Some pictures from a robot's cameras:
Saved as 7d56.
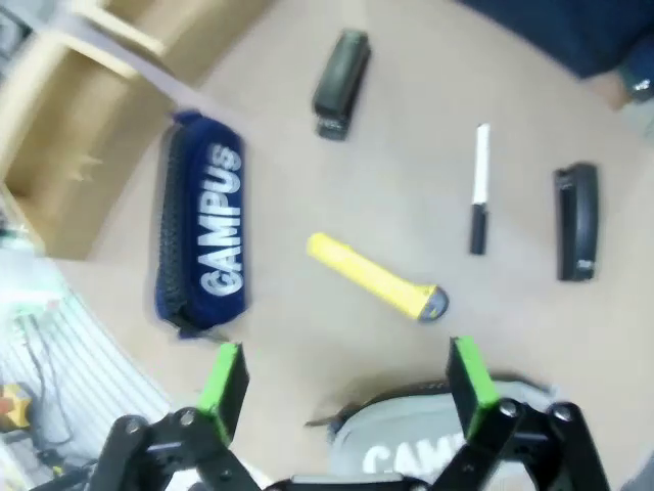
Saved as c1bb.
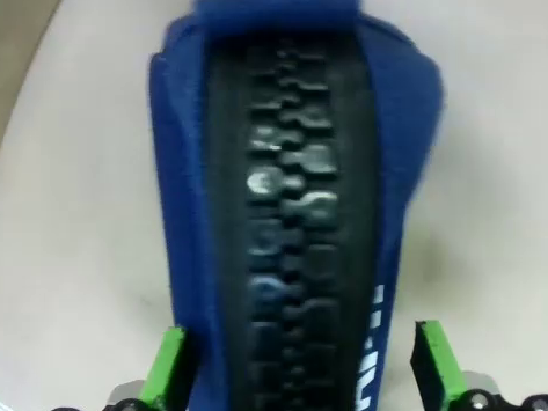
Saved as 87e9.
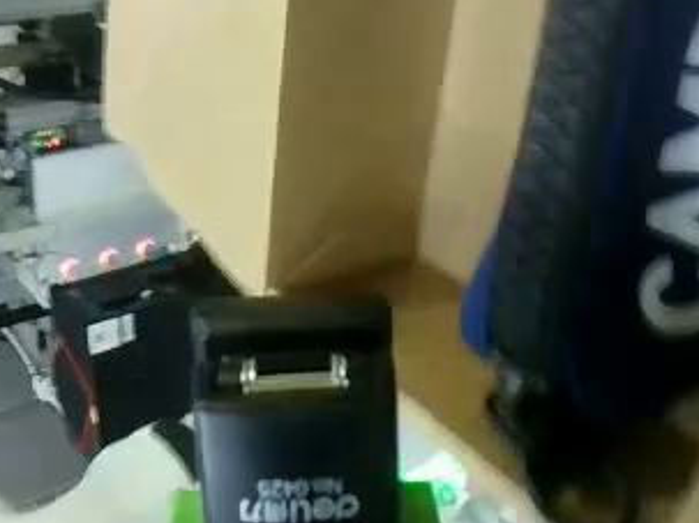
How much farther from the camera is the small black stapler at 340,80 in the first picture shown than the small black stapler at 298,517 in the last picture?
20.8 centimeters
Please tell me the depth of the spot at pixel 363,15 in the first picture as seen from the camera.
38.8 centimeters
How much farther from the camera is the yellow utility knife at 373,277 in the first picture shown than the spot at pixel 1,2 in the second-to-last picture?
25.8 centimeters
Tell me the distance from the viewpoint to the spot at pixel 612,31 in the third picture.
17.9 centimeters
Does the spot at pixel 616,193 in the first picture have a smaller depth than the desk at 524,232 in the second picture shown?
no
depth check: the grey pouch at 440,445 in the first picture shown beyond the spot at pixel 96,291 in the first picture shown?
no
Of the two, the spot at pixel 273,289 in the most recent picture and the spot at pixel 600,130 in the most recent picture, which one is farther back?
the spot at pixel 273,289 in the most recent picture
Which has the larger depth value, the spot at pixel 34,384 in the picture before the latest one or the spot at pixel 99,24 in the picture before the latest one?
the spot at pixel 34,384 in the picture before the latest one
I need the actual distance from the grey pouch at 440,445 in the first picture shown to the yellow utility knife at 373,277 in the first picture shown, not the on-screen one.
16.8 centimeters
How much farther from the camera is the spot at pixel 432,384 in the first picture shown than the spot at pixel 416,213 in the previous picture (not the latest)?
18.4 centimeters
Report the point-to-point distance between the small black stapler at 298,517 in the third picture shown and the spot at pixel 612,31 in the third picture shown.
12.7 centimeters
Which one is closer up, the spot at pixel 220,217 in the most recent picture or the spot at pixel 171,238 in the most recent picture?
the spot at pixel 220,217 in the most recent picture
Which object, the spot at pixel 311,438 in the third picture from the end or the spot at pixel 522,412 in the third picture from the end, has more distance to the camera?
the spot at pixel 311,438 in the third picture from the end
